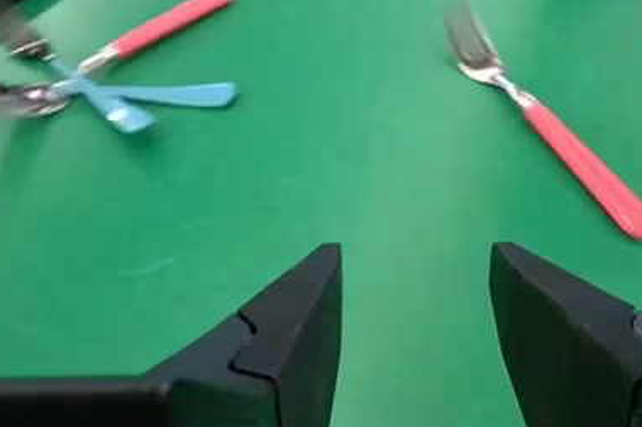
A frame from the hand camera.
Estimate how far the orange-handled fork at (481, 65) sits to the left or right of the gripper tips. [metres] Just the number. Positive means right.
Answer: 0.063
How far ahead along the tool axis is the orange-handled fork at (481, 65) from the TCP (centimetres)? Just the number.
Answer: 26.2
